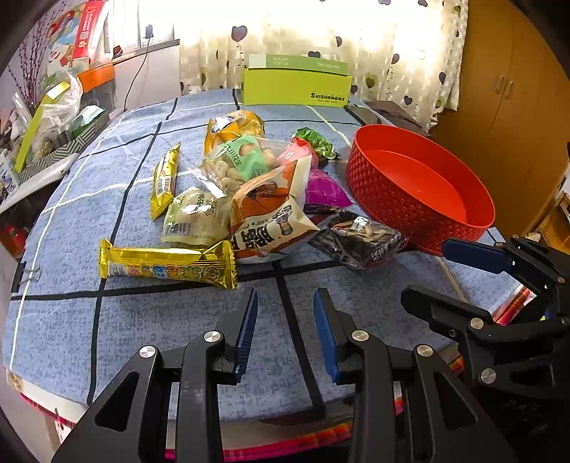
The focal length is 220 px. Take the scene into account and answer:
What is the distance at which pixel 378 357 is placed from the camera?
0.209 feet

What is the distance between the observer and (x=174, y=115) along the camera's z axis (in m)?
0.395

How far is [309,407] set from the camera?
103mm

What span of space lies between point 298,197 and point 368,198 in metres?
0.101

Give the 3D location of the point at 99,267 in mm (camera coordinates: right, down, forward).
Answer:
(-179, 27, 155)

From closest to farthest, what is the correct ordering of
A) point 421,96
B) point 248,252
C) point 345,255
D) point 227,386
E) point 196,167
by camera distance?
point 227,386, point 248,252, point 345,255, point 196,167, point 421,96

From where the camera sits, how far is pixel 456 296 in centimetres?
16.2

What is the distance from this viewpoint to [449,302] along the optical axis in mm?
81

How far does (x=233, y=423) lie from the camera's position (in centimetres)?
9.5

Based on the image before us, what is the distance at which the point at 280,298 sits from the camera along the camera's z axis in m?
0.159

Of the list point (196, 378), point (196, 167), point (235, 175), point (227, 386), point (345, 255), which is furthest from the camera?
point (196, 167)

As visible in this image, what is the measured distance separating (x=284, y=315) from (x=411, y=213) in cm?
14.3

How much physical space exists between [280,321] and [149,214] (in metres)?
0.175

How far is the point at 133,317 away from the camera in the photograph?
13.4 centimetres

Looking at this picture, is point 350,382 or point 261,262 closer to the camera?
point 350,382

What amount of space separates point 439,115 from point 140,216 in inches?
49.94

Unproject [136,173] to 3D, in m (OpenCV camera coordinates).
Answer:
(-0.205, -0.092, 0.247)

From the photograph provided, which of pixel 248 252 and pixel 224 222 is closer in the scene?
pixel 248 252

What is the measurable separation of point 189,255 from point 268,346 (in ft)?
0.279

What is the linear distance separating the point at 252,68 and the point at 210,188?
0.378 meters

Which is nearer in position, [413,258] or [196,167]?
[413,258]

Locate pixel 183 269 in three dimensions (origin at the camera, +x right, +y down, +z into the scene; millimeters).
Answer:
(-73, 22, 147)

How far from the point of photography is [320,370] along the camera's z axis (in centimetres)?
12.3
